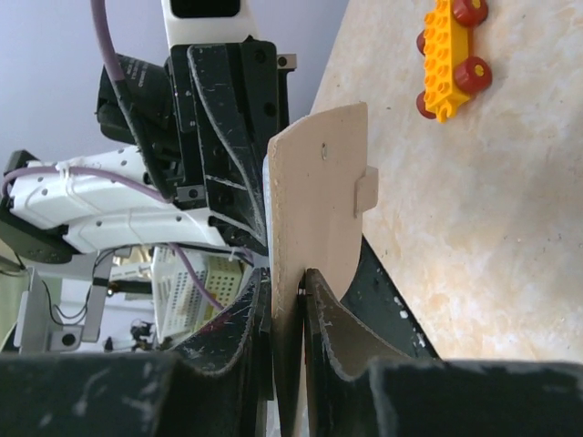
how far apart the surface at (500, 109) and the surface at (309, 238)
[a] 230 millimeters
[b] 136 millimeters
[a]
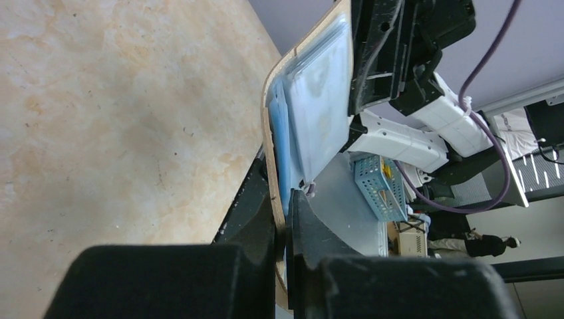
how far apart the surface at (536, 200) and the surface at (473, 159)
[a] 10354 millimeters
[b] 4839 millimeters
[b]
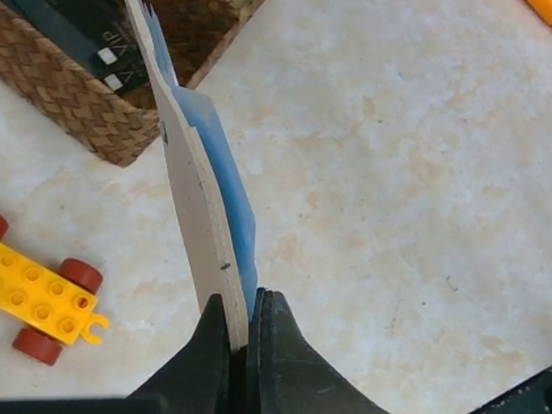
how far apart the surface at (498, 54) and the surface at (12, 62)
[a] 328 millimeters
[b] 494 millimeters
[b]
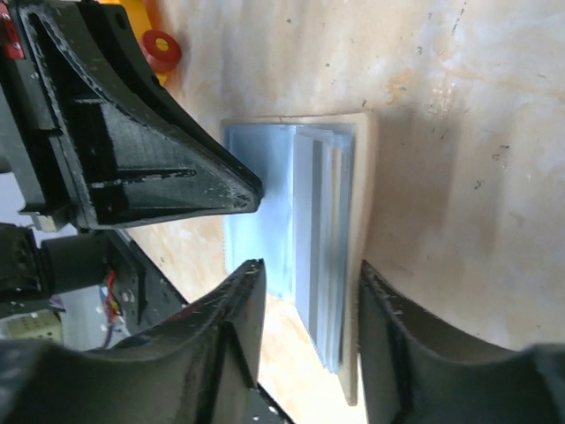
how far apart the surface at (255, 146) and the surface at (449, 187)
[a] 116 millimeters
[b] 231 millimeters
[a]
